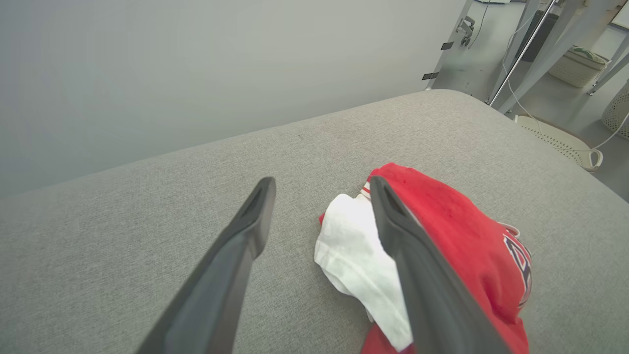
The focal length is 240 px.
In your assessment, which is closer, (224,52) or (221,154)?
(221,154)

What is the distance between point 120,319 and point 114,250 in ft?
0.22

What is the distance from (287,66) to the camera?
0.52 metres

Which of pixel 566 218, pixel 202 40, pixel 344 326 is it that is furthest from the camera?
pixel 202 40

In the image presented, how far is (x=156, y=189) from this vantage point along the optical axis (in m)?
0.28

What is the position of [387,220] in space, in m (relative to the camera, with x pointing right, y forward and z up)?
(0.024, 0.078, -0.017)

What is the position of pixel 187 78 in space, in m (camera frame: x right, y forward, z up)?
(-0.242, 0.457, 0.175)

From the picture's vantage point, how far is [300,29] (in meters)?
0.48

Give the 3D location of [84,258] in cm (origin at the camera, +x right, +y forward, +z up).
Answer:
(-21.6, 21.6, -8.4)

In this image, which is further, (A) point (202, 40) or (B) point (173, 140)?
(B) point (173, 140)

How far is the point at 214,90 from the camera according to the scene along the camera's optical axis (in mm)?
498

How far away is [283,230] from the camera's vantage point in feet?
0.83

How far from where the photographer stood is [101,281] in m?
0.20

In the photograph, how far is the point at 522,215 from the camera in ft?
0.99

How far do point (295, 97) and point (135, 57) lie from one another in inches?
12.74

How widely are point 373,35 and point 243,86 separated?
324 millimetres

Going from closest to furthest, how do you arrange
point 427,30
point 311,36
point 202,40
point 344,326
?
point 344,326 → point 202,40 → point 311,36 → point 427,30

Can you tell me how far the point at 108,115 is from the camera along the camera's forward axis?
446 mm

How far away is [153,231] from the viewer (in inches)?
9.44

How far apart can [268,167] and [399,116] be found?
0.897ft

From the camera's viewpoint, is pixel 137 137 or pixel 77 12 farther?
pixel 137 137

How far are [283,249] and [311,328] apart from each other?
7.3cm

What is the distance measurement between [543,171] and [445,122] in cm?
16.9
